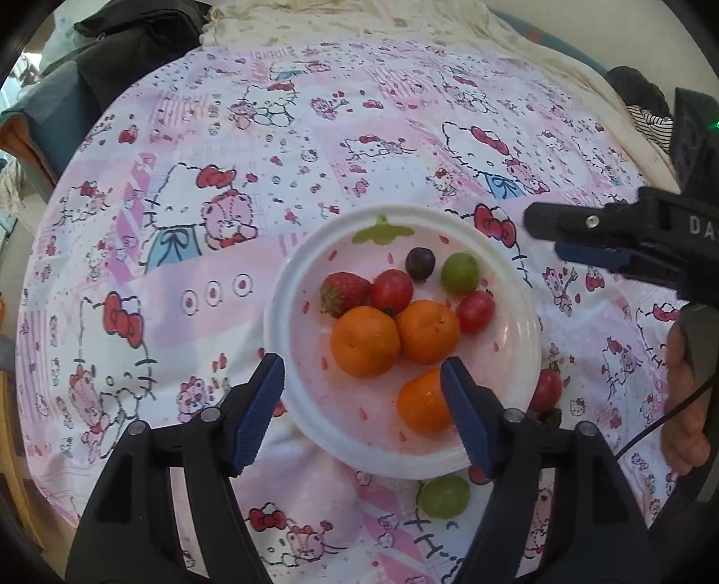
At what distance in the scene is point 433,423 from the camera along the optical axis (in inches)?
5.55

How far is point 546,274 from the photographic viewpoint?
223mm

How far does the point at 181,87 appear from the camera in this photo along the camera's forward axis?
0.904 feet

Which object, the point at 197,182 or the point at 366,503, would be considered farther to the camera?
the point at 197,182

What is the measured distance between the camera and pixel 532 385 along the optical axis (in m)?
0.16

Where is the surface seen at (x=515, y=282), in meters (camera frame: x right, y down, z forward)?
(0.126, -0.005, 0.201)

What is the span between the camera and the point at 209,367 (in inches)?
6.43

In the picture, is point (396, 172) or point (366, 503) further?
point (396, 172)

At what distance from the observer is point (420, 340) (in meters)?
0.16

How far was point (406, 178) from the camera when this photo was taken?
0.801ft

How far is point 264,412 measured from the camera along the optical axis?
88 mm

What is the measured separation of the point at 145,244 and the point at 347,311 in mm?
176

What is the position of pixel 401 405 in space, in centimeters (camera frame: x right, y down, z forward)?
(2.3, 6.8, 15.0)

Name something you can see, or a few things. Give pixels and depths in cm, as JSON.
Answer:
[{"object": "strawberry", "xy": [344, 292], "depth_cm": 17.4}, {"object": "pink cartoon-cat cloth", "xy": [180, 225], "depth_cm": 18.3}, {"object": "dark grape", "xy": [420, 263], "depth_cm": 20.6}, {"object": "green grape", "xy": [459, 272], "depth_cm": 19.7}, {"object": "white plate", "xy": [288, 324], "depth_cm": 17.1}]

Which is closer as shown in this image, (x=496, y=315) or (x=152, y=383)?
(x=152, y=383)

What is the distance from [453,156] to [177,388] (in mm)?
341

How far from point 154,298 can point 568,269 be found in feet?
1.21

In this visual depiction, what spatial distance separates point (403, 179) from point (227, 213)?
158mm
